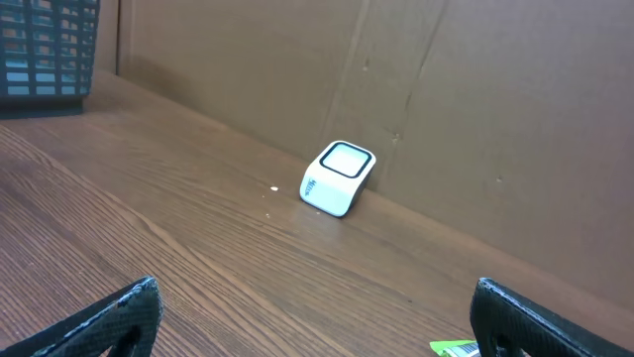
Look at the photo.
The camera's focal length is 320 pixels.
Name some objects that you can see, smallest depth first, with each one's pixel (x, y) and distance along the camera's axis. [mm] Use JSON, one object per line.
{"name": "white cube device", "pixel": [333, 181], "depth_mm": 511}
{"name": "dark plastic basket", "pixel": [48, 47], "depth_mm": 519}

